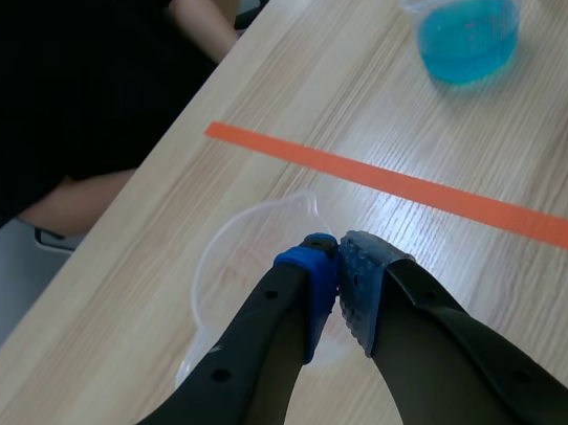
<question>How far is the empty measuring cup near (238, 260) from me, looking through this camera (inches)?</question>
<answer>14.1 inches.</answer>
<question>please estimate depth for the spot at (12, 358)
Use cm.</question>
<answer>42.7 centimetres.</answer>
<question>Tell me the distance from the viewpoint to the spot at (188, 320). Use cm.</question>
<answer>34.9 centimetres.</answer>
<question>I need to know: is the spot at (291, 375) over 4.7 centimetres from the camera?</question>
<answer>Yes.</answer>
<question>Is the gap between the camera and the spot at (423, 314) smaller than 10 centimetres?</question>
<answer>Yes.</answer>
